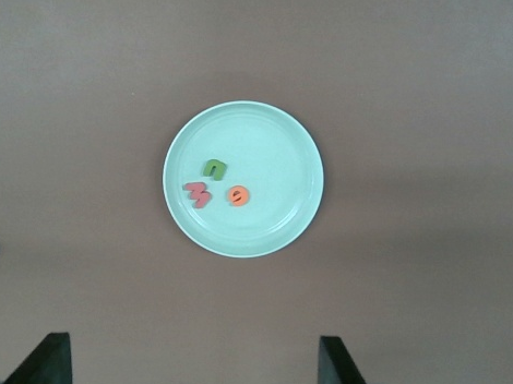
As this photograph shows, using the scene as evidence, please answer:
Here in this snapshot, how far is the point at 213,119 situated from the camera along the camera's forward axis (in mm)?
519

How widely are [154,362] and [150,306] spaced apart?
0.089 m

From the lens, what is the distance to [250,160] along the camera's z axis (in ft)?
1.764

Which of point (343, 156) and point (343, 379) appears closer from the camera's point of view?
point (343, 379)

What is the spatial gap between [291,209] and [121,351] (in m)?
0.323

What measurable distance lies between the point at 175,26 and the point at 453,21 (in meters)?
0.330

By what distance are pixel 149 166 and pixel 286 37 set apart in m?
0.235

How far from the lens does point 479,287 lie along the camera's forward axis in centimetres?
58.8

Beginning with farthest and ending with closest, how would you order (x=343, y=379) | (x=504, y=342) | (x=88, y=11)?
(x=504, y=342)
(x=88, y=11)
(x=343, y=379)

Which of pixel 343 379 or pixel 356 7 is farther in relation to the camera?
pixel 356 7

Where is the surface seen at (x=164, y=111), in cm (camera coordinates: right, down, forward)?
(-11.6, -10.1, 52.7)

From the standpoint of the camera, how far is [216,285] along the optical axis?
58.0 centimetres

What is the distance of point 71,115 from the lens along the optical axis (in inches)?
20.63

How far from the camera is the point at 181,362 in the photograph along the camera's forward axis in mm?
607

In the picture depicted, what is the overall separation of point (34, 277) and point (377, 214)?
0.479 metres

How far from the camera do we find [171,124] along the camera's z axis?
1.740 ft

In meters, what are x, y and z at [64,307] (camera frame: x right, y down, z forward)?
(-0.276, 0.167, 0.584)

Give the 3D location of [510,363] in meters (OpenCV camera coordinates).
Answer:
(0.355, 0.241, 0.614)

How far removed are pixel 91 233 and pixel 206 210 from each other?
6.41 inches

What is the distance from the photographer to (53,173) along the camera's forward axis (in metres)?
0.540

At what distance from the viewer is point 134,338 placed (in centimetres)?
59.7

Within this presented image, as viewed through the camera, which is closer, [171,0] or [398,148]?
[171,0]

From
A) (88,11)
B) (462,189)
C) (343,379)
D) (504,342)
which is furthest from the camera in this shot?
(504,342)
